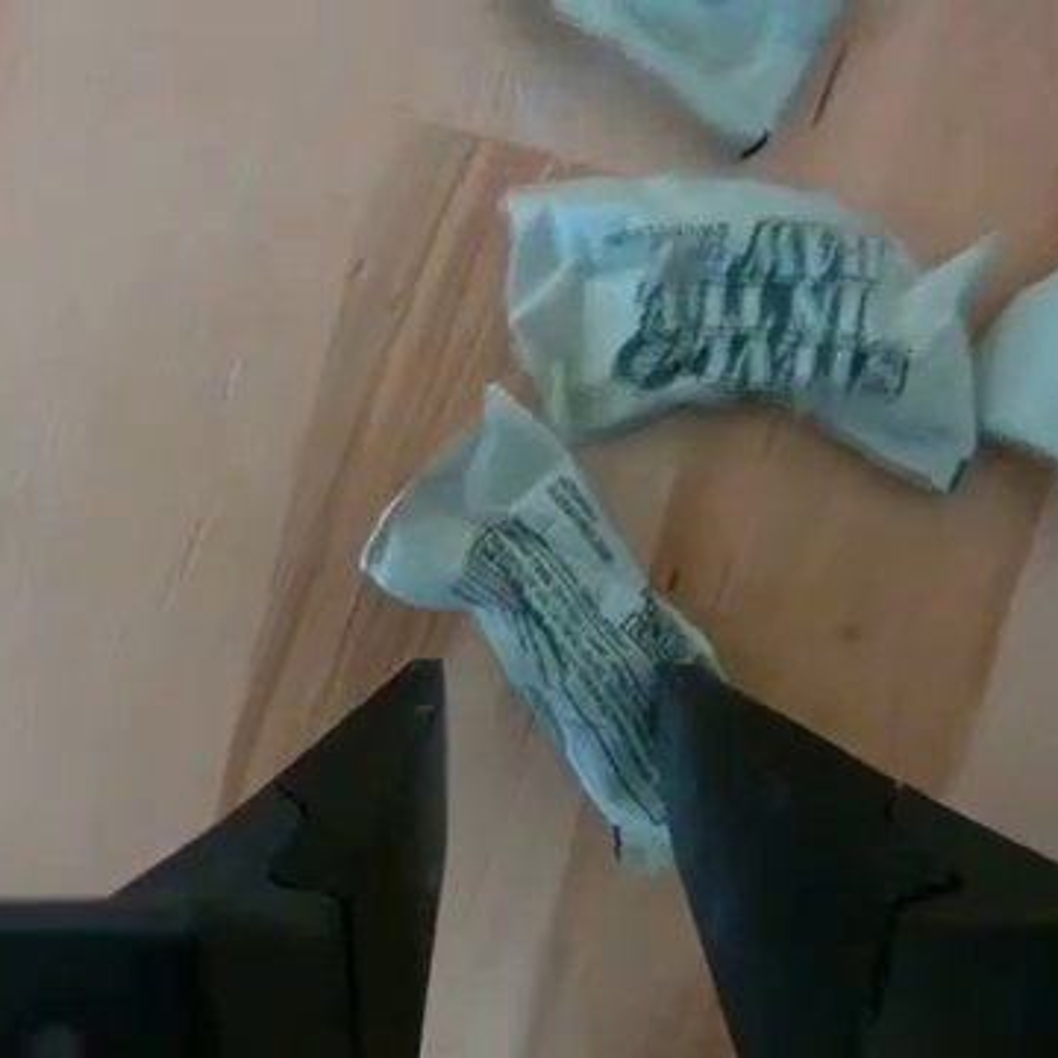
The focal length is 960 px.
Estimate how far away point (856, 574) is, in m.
0.112
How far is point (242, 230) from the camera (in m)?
0.109
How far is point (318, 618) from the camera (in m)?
0.113
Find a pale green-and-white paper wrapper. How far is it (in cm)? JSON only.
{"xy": [706, 292], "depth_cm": 10.4}
